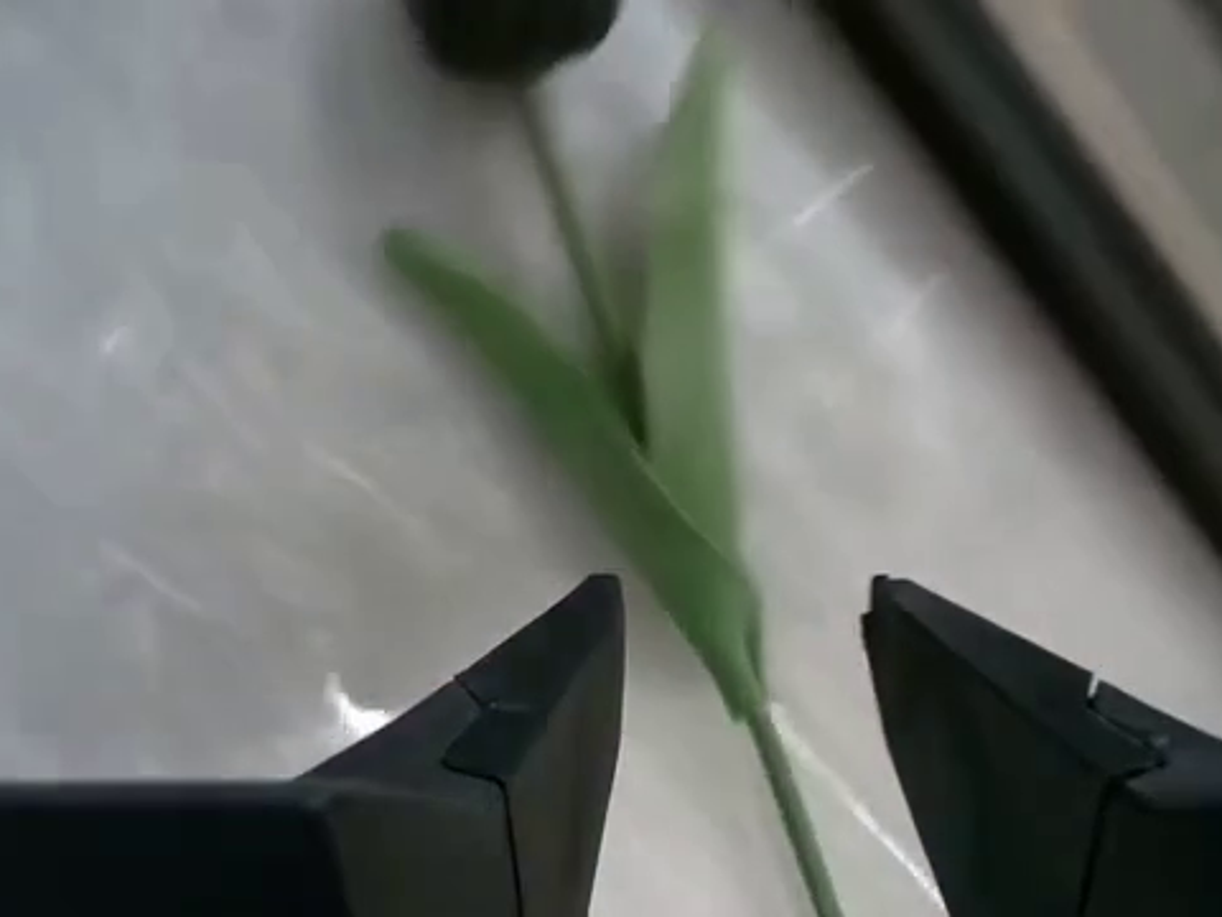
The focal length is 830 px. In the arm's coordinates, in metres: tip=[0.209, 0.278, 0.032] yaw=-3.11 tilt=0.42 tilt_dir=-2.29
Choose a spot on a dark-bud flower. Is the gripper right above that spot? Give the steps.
Dark-bud flower: pixel (617, 406)
Where the gripper would land: (675, 565)
Error right in the picture ≈ -0.010 m
Error up in the picture ≈ 0.027 m
Picture right, in the arm's axes = (cos(yaw), sin(yaw)) = (cos(-3.11), sin(-3.11)) = (-1.000, -0.032)
Picture up, in the arm's axes = (-sin(yaw), cos(yaw)) = (0.032, -1.000)
Move = error right * picture right + error up * picture up = -0.010 * (-1.000, -0.032) + 0.027 * (0.032, -1.000) = (0.011, -0.027) m
Target = tip + move = (0.209, 0.278) + (0.011, -0.027) = (0.220, 0.251) m
Distance to move = sqrt(0.011^2 + (-0.027)^2) = 0.029 m
Lined up (within 0.02 m)? 0.029 >= 0.02, so no
